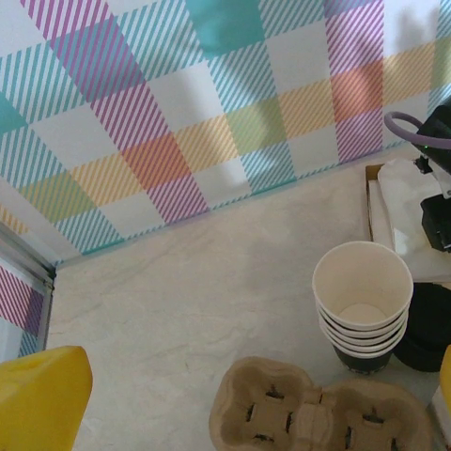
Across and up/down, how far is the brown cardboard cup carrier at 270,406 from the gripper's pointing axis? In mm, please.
10 millimetres right, 299 millimetres down
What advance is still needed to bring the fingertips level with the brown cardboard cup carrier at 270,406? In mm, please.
Approx. 221 millimetres
